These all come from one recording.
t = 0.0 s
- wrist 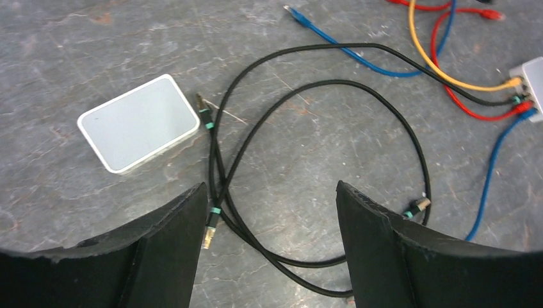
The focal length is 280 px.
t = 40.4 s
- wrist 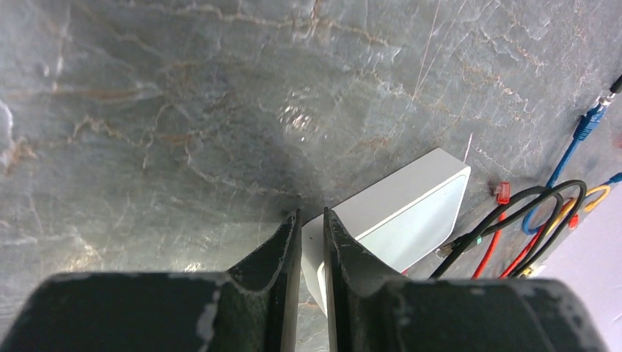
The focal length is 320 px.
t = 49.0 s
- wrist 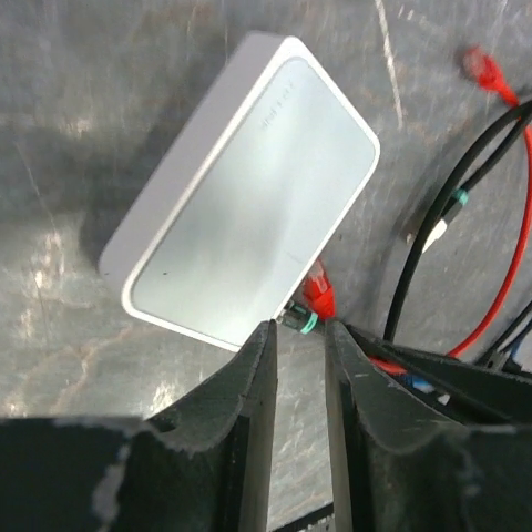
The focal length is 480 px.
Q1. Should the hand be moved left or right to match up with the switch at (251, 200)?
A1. left

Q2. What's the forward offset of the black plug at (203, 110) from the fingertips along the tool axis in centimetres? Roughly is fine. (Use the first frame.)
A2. 16

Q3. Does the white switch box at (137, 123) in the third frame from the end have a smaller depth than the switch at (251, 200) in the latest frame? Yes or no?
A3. No.

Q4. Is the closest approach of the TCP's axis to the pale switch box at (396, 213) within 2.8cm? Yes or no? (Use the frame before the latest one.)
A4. No.

